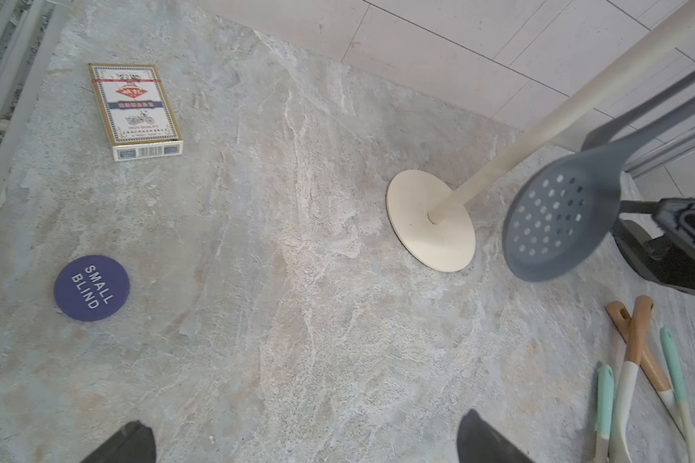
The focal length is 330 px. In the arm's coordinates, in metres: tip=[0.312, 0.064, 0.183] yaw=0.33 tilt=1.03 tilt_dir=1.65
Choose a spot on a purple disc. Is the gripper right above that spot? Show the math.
Purple disc: at (92, 282)
Where the gripper would land: (217, 436)
Error right in the picture: about -0.104 m
Error up in the picture: about 0.095 m
Picture right, in the arm's axes = (cos(yaw), sin(yaw)) = (cos(0.33), sin(0.33)) = (0.946, 0.324)
Picture up, in the arm's axes = (-sin(yaw), cos(yaw)) = (-0.324, 0.946)
Move = error right * picture right + error up * picture up = -0.104 * (0.946, 0.324) + 0.095 * (-0.324, 0.946) = (-0.129, 0.056) m
New position = tip + move = (0.312, 0.064) + (-0.129, 0.056) = (0.183, 0.120) m
Length of the move = sqrt((-0.129)^2 + 0.056^2) = 0.141 m
Lined up (within 0.02 m)? 0.141 >= 0.02, so no
